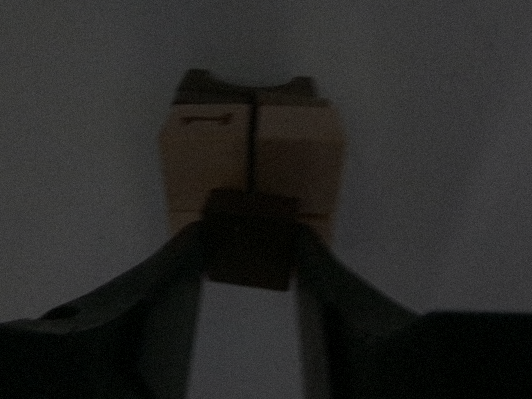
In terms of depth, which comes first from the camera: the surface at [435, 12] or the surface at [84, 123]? the surface at [435, 12]
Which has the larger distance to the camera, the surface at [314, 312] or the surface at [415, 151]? the surface at [415, 151]
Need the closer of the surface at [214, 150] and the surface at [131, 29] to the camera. the surface at [214, 150]
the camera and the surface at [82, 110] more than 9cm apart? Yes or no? yes
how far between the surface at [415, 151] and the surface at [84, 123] ~17.1cm
